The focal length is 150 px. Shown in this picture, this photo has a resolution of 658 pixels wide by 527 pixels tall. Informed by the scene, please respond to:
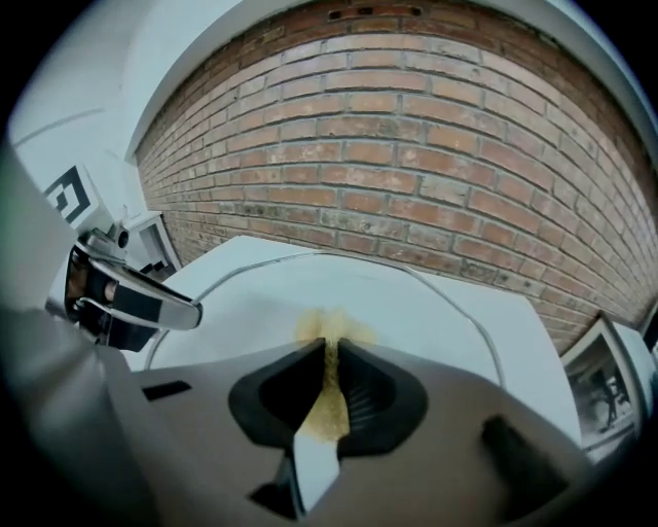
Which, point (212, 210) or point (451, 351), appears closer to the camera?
point (451, 351)

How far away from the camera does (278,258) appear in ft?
1.080

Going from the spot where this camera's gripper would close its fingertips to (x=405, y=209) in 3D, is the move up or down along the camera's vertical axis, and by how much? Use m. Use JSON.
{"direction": "up", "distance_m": 0.182}

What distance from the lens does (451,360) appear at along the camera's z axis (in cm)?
15.4

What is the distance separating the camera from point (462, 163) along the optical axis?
24.3cm

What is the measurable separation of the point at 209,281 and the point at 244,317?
0.433 ft

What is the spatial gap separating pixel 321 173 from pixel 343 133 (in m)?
0.114

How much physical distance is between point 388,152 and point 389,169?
37mm

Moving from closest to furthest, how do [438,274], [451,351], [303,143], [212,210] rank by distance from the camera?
[451,351] → [303,143] → [438,274] → [212,210]

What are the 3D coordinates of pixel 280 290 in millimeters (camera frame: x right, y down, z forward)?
(-88, 48, 255)

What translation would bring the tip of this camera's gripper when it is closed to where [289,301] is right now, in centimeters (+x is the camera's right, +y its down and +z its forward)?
(-6.0, 0.8, 13.0)

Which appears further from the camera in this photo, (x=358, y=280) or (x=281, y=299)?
(x=358, y=280)

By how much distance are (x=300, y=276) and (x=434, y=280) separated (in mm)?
265

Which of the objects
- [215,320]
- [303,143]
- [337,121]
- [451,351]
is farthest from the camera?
[303,143]

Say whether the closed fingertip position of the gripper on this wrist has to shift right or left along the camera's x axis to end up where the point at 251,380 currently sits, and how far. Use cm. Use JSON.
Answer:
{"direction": "left", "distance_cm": 2.6}

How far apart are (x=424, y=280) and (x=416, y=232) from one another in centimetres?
14.3

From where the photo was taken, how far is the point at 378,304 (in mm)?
234

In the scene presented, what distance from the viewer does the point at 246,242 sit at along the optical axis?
15.29 inches

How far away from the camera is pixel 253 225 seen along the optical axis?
21.93 inches

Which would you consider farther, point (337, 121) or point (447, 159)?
point (337, 121)

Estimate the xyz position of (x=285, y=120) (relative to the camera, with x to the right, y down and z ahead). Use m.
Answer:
(-0.126, -0.383, 0.323)

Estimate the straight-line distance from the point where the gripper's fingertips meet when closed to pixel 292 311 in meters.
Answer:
0.127

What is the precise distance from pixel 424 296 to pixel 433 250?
0.617ft

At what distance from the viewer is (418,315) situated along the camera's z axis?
215mm

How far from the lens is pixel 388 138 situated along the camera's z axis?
278mm

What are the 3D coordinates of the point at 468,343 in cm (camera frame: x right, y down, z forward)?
(20.1, 11.9, 17.0)

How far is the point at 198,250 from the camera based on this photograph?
864 millimetres
